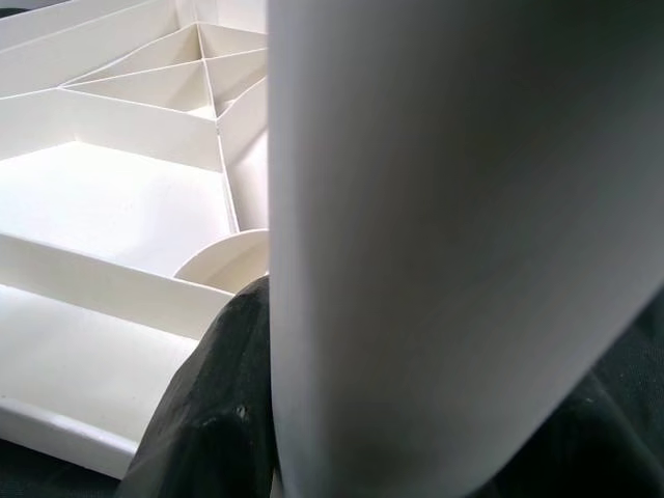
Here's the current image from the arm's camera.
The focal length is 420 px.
Q1. Is the distance from the camera to the surface at x=467, y=57 smaller than the distance from the camera to the surface at x=215, y=325?
A1. Yes.

Q2. Check whether the distance from the camera to the surface at x=448, y=112 is below 4 inches.
A2. Yes.

Q3. Report the depth value at the surface at x=357, y=91. (in inches) Round it. Tell me briefly.
A3. Close to 2 inches.

Q4. Report the depth value at the surface at x=411, y=261. (in inches) Round it. Tell me briefly.
A4. About 2 inches from the camera.

Q5. Please report the distance between the lens and the surface at x=341, y=75. (in inches) Round it. Tell me briefly.
A5. Roughly 2 inches.

